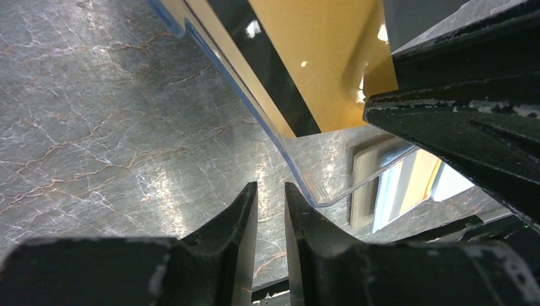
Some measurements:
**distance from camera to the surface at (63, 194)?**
approx. 13.9 cm

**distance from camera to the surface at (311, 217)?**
approx. 9.6 cm

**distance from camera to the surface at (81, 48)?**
approx. 10.3 cm

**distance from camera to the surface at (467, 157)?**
approx. 8.9 cm

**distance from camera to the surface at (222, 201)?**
approx. 18.2 cm

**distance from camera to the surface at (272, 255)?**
approx. 25.0 cm

